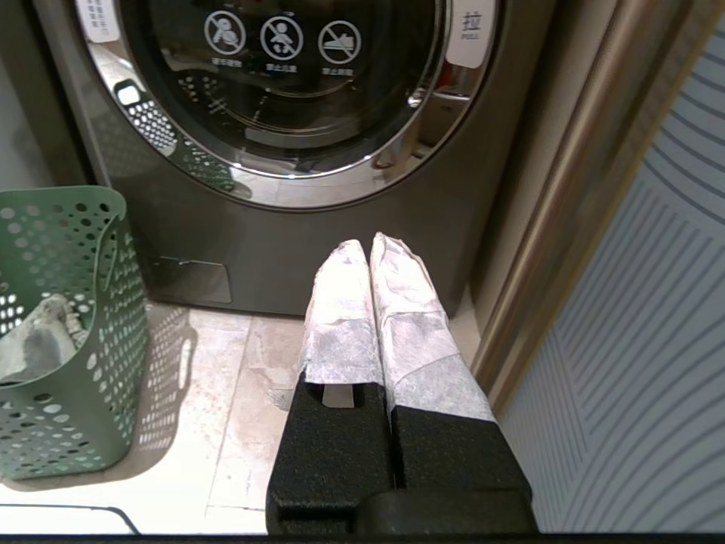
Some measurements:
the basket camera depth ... 78.0 cm
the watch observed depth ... not in view
